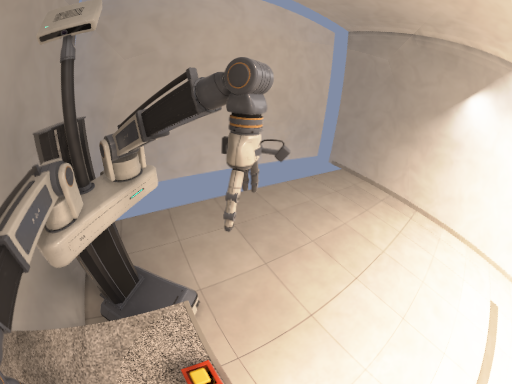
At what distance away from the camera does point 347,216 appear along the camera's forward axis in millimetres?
2338

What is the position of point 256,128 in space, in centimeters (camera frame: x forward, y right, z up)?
(31.0, 0.1, 10.5)

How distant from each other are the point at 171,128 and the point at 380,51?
12.918ft

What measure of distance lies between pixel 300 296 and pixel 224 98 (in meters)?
1.466

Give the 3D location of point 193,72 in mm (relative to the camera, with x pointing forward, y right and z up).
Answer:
(334, -128, 245)

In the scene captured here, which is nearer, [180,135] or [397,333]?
[397,333]

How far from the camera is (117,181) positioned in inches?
24.66

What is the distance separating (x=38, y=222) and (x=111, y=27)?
2.710m

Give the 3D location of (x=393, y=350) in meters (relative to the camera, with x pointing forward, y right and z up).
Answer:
(0.827, 1.003, -1.156)

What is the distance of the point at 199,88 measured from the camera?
1.004 feet

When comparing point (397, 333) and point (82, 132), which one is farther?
point (397, 333)

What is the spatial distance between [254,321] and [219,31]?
336.3cm

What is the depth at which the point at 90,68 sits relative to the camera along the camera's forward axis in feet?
4.736

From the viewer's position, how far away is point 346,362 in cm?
83.0

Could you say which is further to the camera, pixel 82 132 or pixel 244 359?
pixel 244 359

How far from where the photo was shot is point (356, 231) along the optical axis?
2074 mm

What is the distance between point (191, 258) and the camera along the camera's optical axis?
1.580 m

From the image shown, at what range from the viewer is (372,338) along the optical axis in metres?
0.957

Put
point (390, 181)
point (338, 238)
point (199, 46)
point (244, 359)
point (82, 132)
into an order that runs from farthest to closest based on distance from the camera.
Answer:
point (390, 181) → point (199, 46) → point (338, 238) → point (244, 359) → point (82, 132)

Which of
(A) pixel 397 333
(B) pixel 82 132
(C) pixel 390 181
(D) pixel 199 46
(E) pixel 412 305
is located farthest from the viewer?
(C) pixel 390 181

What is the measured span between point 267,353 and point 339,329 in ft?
1.783

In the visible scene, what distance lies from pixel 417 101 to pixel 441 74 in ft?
2.242

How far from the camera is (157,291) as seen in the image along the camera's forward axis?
98.9 cm
